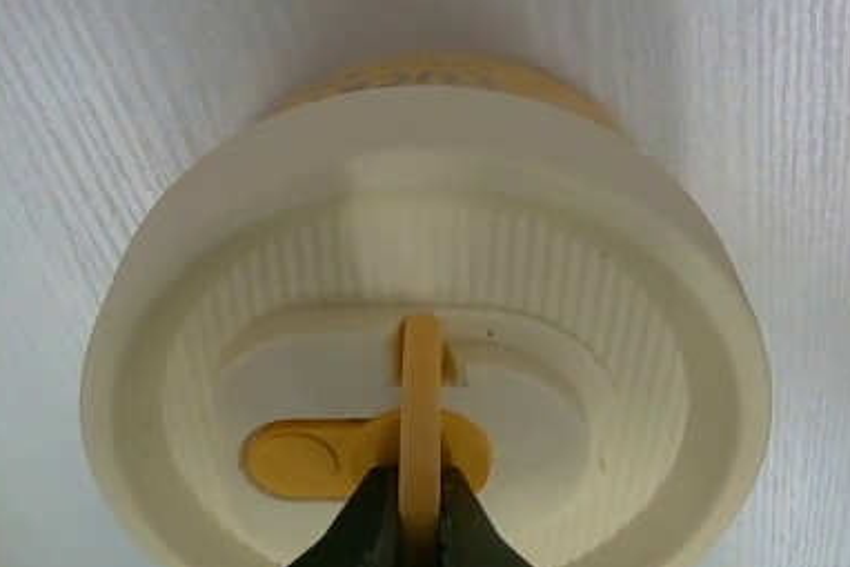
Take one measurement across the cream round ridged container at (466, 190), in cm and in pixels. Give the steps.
True size ~ 10.3 cm
Edge pixels: (95, 324), (760, 339)
Size in pixels = sqrt((760 - 95)**2 + (339 - 324)**2) = 665 px
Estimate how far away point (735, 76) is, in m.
0.18
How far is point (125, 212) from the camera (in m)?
0.20
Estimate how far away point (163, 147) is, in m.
0.19
